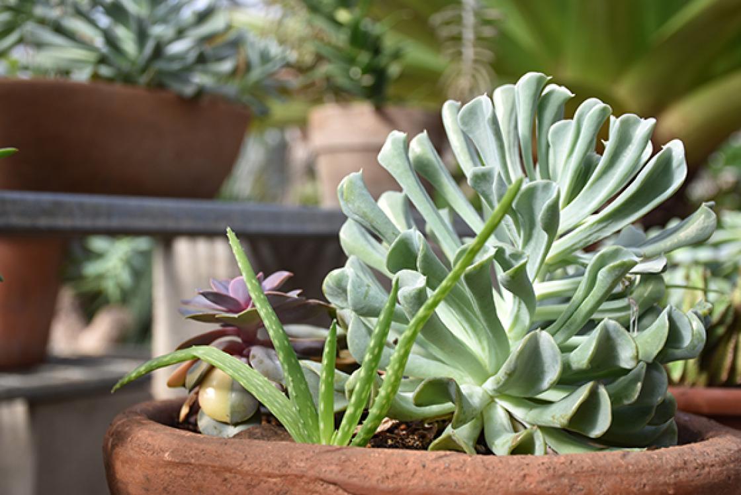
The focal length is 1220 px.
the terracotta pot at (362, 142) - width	13 cm
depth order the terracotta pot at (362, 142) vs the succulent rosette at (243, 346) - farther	the terracotta pot
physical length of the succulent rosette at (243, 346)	9 cm
